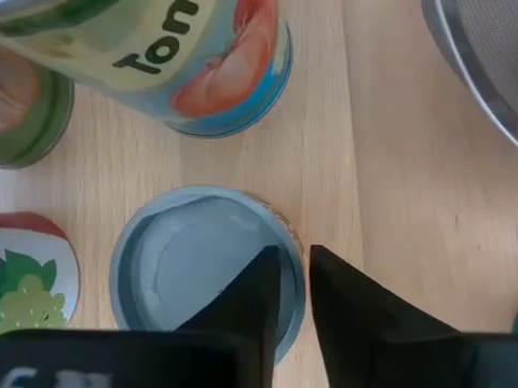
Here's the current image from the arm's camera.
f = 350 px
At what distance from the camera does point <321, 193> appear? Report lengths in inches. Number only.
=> 5.2
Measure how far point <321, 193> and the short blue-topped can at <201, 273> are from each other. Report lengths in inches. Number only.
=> 2.1
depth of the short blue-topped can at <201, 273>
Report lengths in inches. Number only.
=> 5.0
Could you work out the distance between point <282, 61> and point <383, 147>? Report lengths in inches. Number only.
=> 3.0
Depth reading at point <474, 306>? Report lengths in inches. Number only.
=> 6.3
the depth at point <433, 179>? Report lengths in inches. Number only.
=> 6.6
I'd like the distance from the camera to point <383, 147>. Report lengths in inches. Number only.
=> 6.7
